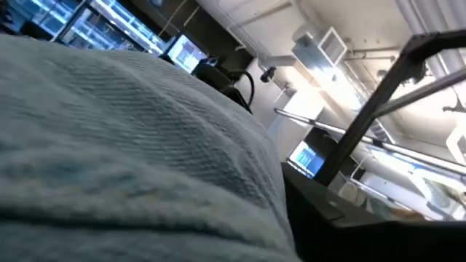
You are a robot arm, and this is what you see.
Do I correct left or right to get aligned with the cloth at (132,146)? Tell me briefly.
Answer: In the photo, the cloth at (132,146) is found to the left of the gripper.
